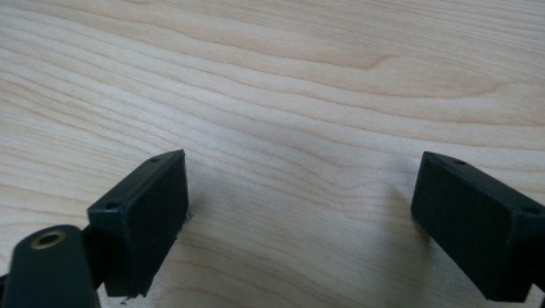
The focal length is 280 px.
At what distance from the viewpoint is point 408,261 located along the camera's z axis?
0.301ft

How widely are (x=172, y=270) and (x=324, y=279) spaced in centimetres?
5.0

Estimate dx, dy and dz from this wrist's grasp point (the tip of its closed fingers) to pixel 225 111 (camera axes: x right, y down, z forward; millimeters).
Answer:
(-29, -25, 9)

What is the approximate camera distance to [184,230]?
0.320 feet

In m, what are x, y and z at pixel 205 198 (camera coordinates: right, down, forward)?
(-0.025, 0.016, 0.103)

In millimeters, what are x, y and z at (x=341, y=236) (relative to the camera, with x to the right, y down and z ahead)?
(24, 29, 96)

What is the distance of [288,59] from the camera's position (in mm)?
135

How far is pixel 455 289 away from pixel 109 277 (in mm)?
99

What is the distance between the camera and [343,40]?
0.140 meters

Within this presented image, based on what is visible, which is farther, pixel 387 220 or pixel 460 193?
pixel 387 220

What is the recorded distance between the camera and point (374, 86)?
0.126 m

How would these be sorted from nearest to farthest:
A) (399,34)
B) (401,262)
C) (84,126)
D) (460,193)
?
(460,193)
(401,262)
(84,126)
(399,34)

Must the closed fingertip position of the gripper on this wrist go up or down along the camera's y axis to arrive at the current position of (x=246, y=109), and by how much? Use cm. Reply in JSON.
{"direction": "up", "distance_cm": 2.6}

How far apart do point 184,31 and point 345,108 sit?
3.63 inches

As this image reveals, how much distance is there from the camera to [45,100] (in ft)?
0.410

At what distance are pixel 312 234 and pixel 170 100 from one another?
8.3cm

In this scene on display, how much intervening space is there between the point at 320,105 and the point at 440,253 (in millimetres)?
71

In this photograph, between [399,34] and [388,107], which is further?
[399,34]

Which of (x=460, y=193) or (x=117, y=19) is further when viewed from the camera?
(x=117, y=19)

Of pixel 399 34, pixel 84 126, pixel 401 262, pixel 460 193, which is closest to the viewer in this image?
pixel 460 193

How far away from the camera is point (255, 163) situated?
109 millimetres

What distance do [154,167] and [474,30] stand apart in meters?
0.166

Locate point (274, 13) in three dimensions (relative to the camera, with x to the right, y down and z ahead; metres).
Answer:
(0.001, -0.076, 0.151)

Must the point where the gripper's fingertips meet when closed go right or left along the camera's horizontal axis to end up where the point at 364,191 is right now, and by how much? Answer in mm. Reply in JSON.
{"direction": "right", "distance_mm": 25}

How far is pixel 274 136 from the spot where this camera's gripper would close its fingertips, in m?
0.016

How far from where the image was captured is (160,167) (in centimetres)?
7.5

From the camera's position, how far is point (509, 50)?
0.136 metres
